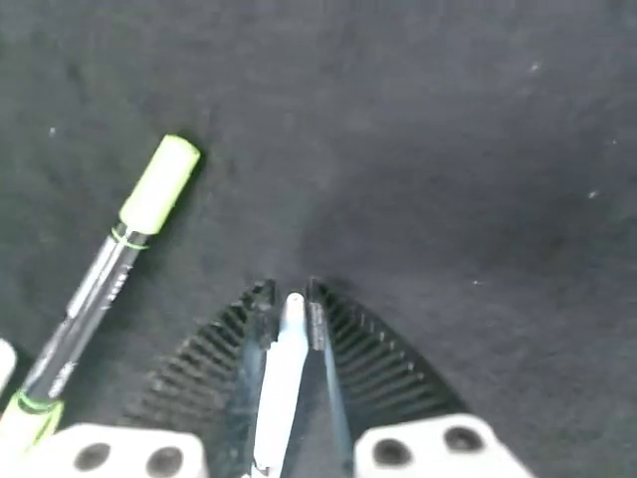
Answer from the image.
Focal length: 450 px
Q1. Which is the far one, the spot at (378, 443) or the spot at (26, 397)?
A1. The spot at (26, 397) lies farther out.

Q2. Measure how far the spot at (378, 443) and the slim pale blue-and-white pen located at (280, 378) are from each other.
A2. Just about 0.061 meters.

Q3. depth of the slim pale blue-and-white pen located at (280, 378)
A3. I'd say 0.134 meters.

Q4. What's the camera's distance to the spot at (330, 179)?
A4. It's roughly 0.122 meters from the lens.

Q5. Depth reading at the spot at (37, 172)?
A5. About 0.125 meters from the camera.

